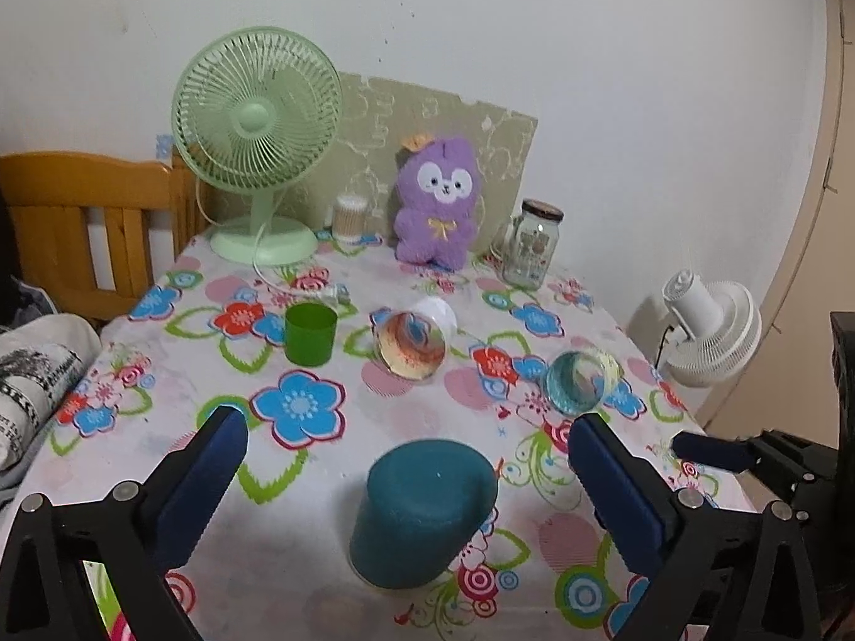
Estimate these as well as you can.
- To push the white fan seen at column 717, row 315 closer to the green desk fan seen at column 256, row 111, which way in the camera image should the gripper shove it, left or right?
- Left.
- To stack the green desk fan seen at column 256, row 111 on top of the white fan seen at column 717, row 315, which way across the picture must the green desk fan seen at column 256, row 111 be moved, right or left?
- Right.
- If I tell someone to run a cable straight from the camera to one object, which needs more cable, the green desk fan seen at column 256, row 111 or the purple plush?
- The purple plush.
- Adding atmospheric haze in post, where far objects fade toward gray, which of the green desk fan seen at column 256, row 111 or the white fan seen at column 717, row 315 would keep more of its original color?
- The green desk fan.
